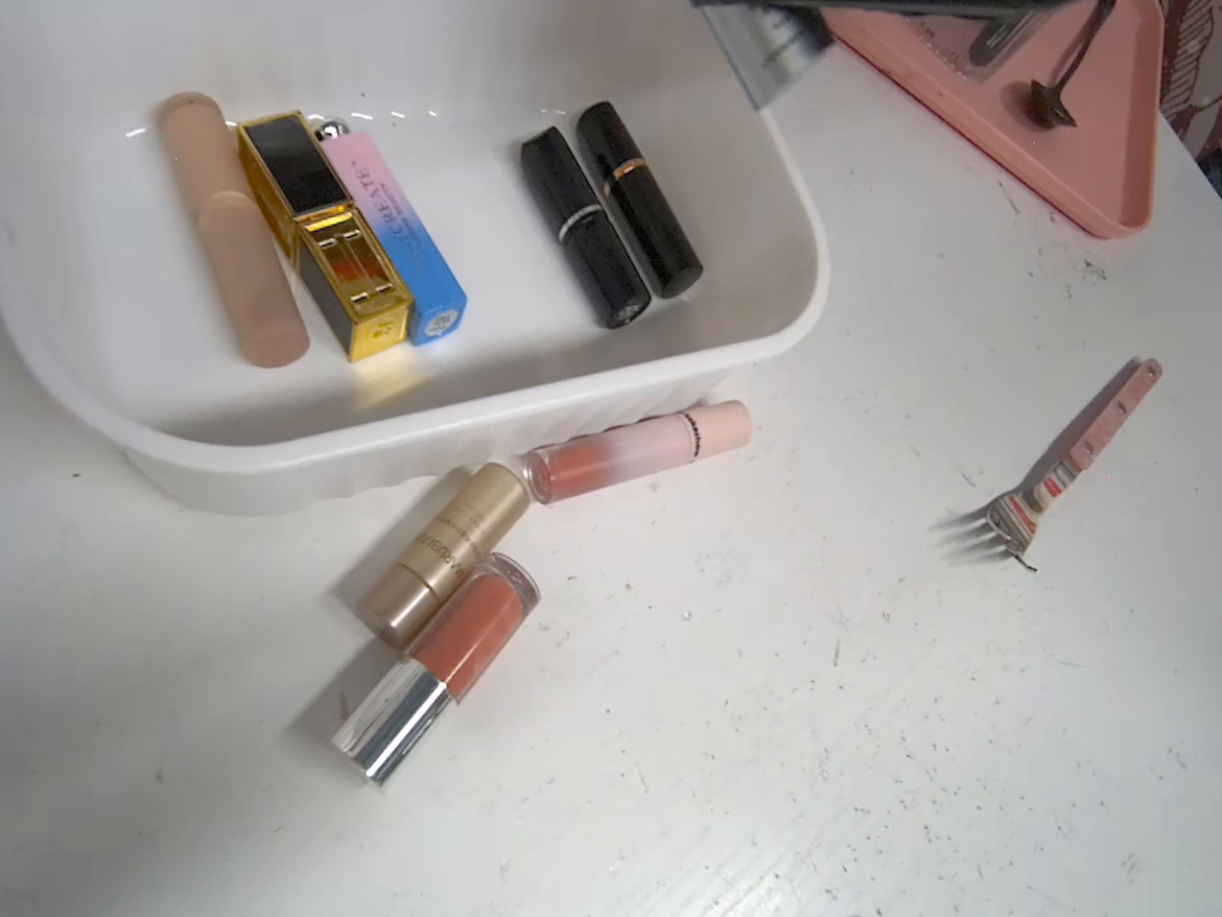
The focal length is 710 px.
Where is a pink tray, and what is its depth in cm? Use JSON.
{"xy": [1085, 168], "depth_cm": 44.2}
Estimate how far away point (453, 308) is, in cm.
24.5
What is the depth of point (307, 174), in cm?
23.4
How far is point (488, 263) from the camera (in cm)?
27.6
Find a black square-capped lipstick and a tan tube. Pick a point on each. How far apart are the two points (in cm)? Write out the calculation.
Black square-capped lipstick: pixel (633, 194), depth ~ 28.5 cm
Tan tube: pixel (215, 190), depth ~ 22.6 cm
Gap across the image ~ 14.4 cm
Depth gap = 28.5 - 22.6 = 5.9 cm
Distance = sqrt(gap across the image**2 + depth gap**2) = sqrt(14.4**2 + 5.9**2) = 15.6 cm
